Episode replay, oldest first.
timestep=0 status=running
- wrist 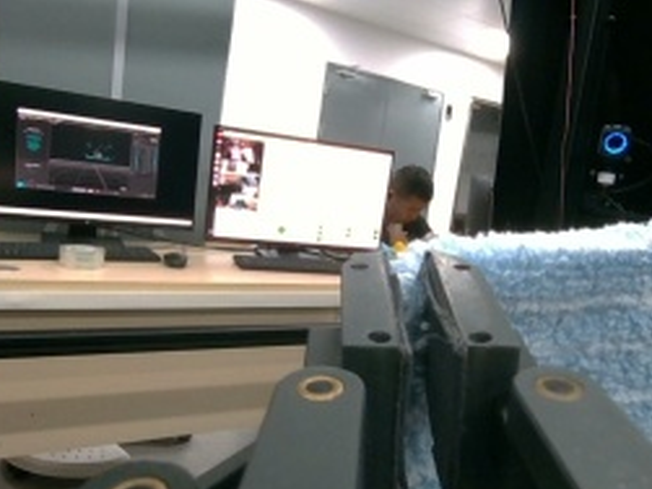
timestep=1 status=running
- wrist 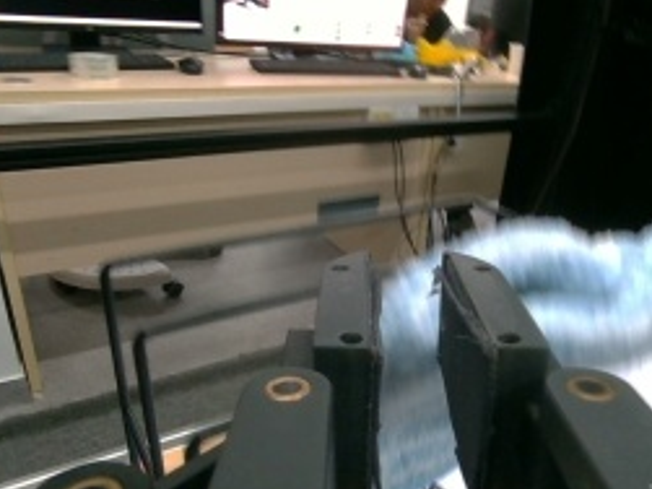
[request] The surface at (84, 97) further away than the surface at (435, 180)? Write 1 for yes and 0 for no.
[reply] 0
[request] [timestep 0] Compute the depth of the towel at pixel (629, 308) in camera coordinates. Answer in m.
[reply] 0.13
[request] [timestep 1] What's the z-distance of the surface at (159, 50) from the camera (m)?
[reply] 1.64
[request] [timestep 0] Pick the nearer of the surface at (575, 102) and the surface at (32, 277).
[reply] surface at (32, 277)
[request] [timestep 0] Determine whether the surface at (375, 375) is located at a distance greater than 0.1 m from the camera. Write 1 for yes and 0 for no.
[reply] 0
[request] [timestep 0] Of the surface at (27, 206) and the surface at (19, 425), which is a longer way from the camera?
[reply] surface at (27, 206)
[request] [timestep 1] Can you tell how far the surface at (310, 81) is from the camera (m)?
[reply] 1.50
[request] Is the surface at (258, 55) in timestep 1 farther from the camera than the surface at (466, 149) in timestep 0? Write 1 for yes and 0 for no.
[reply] 0
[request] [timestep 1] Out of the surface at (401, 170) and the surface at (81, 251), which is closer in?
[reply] surface at (81, 251)
